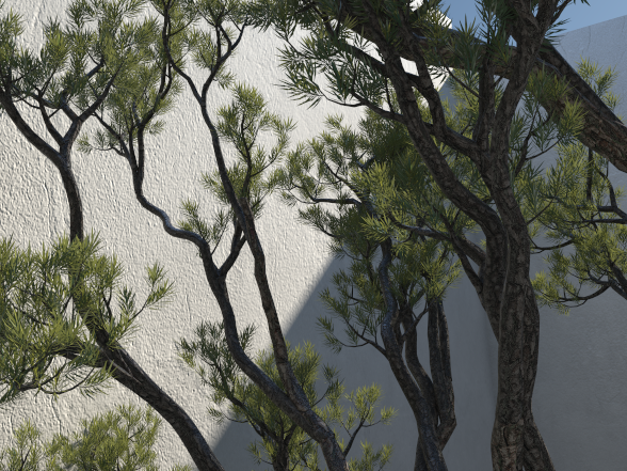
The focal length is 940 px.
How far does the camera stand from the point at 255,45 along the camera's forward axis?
131 inches

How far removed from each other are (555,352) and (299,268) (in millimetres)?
1711

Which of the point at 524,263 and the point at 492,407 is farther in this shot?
the point at 492,407

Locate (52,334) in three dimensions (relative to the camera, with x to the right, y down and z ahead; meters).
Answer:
(-0.29, 0.11, 1.05)

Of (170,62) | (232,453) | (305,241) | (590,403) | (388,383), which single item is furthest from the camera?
(590,403)

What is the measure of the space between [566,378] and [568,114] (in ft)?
10.9

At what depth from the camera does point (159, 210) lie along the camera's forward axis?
2054 millimetres

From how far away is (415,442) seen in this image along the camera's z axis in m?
3.82

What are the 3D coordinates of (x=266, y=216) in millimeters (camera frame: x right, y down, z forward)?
(-161, -64, 3194)

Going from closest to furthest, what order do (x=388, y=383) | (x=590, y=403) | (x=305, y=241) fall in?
(x=305, y=241)
(x=388, y=383)
(x=590, y=403)

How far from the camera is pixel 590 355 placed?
437 centimetres

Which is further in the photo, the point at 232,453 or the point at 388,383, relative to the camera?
the point at 388,383

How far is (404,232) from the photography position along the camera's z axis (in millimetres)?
1346

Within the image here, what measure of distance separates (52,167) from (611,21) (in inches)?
121

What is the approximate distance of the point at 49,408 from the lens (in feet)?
7.44

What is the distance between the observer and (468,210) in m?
1.14

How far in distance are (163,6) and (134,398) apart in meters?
1.05

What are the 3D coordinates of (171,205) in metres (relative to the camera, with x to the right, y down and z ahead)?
(-0.42, -0.09, 2.78)

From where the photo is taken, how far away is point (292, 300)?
324 centimetres

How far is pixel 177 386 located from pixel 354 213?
91 centimetres

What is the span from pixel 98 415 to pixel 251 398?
0.61 m

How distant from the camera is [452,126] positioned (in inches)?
89.0

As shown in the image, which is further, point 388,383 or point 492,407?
point 492,407
